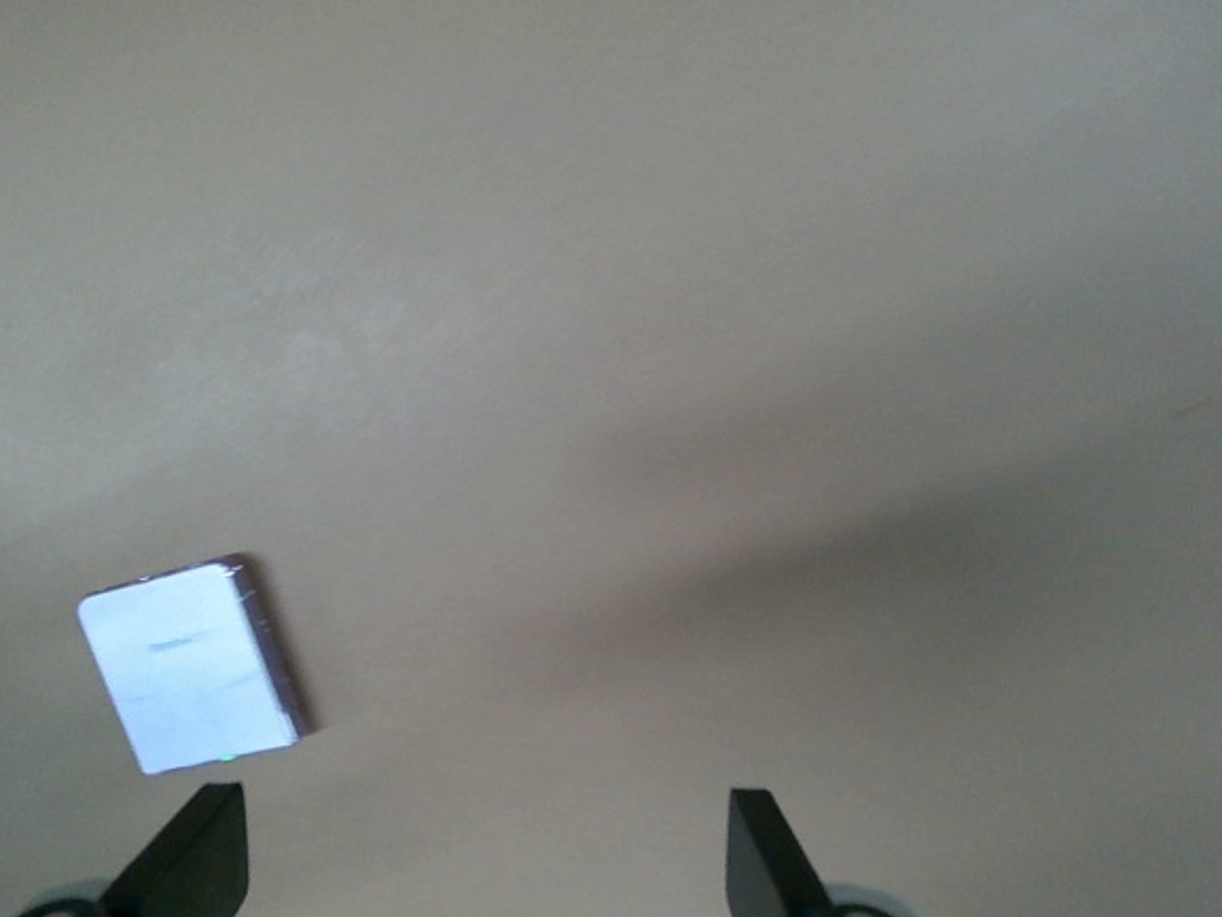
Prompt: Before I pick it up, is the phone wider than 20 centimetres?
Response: No.

